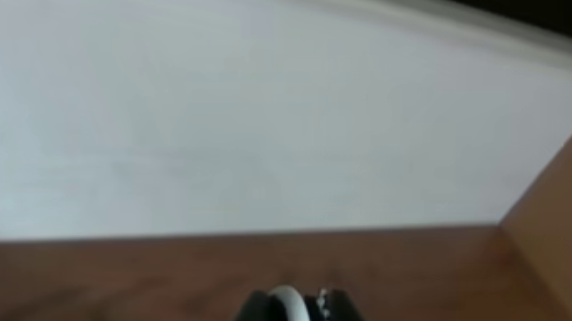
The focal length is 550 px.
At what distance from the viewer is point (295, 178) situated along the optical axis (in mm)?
737

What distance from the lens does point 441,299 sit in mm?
853

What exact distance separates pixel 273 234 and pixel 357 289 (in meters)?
0.144

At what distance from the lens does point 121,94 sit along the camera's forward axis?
0.535 meters

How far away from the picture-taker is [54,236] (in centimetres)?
63.7

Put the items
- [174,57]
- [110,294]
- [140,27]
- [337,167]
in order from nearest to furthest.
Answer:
[140,27] → [174,57] → [110,294] → [337,167]

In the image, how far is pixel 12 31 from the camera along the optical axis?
0.450 meters

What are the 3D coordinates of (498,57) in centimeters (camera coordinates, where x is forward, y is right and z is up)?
(72.9, 29.0, 14.0)

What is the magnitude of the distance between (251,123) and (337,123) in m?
0.120

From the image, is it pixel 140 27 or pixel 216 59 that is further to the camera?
pixel 216 59

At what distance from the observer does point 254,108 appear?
61.7 cm

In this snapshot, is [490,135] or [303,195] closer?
[303,195]

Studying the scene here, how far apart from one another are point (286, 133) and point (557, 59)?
43.8 cm

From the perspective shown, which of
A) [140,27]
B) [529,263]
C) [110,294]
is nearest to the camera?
[140,27]

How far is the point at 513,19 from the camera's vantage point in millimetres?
865

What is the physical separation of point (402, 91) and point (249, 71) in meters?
0.224

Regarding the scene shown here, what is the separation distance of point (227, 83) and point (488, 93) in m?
0.405

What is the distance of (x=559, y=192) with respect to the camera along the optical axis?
985mm

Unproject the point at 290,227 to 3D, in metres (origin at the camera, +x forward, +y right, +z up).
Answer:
(0.814, 0.007, -0.098)

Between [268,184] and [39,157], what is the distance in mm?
284

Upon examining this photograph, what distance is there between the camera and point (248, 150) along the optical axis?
0.663m

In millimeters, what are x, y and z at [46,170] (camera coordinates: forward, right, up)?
(565, -245, -10)

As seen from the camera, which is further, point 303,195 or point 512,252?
point 512,252
